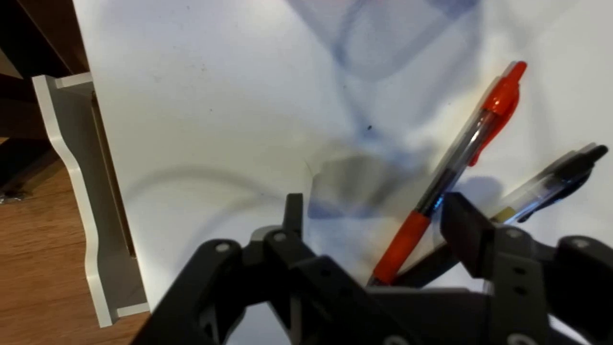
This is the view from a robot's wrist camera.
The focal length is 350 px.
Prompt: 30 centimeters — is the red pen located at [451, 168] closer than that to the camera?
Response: Yes.

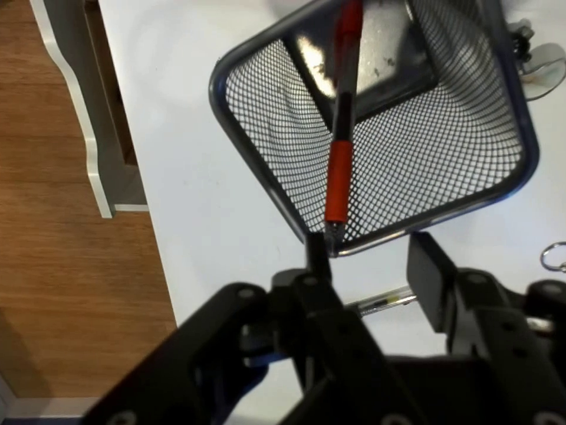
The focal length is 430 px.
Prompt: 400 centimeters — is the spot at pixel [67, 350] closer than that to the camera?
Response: Yes.

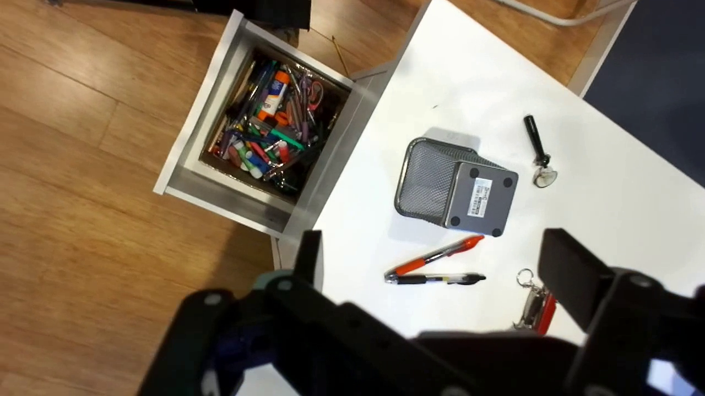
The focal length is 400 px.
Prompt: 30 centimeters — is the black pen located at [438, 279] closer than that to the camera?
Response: No.

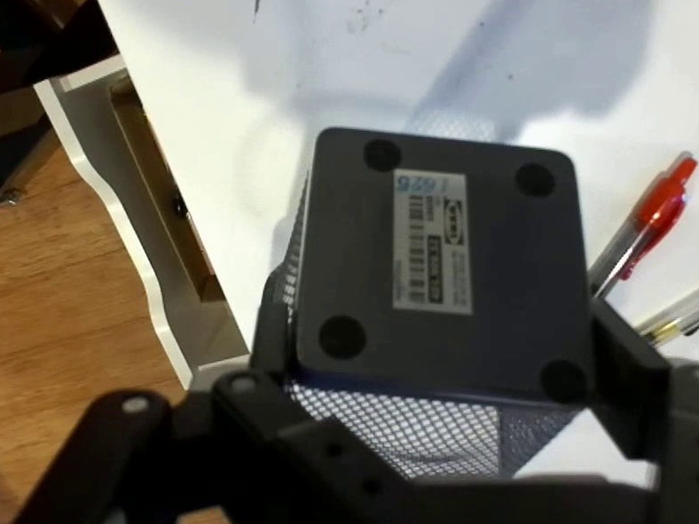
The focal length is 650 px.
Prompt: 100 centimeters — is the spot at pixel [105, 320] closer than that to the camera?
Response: No.

